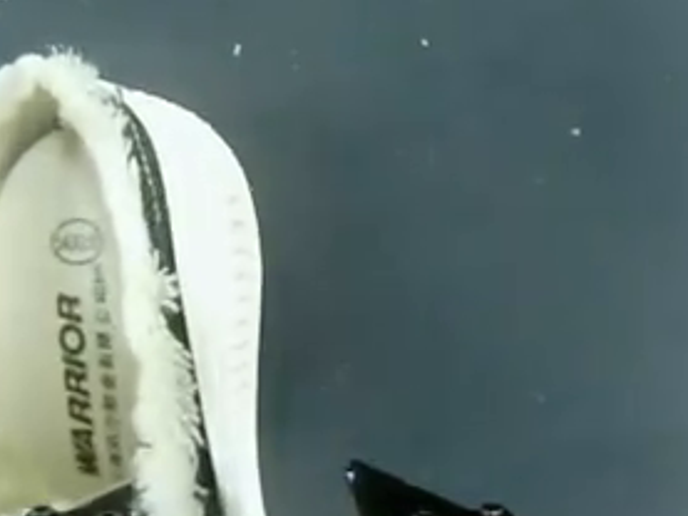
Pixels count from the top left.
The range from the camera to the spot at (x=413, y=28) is 0.134 m.
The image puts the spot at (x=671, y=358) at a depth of 0.128 m.
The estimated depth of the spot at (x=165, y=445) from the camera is 0.073 m.
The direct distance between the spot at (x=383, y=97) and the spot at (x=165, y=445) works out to 0.102 m.
